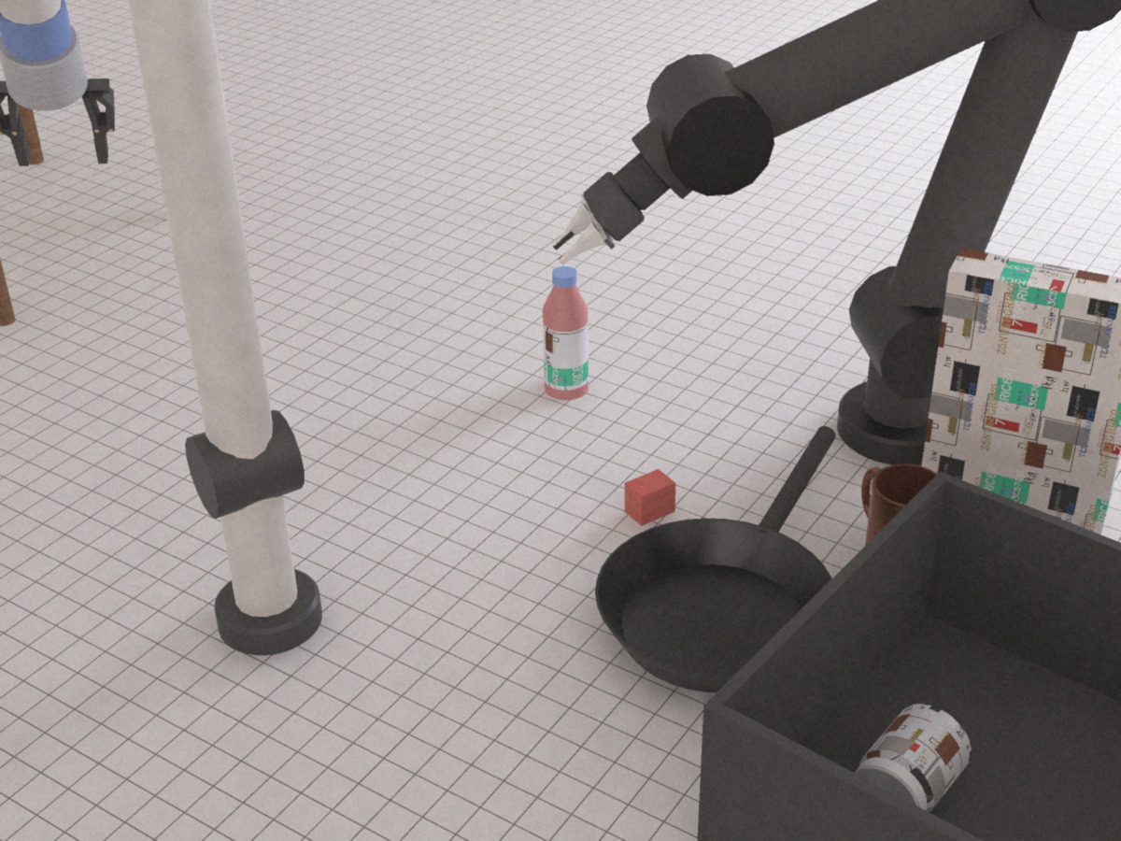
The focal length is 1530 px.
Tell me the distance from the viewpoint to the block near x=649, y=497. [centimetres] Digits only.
166
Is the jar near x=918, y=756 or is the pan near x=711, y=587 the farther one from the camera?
pan
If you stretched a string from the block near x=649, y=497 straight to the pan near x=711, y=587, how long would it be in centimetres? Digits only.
13
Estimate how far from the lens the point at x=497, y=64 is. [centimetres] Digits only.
284
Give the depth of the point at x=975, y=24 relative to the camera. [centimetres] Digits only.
151
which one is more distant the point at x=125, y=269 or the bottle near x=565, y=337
point at x=125, y=269
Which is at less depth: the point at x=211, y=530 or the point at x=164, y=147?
point at x=164, y=147
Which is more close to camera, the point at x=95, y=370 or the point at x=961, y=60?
point at x=95, y=370
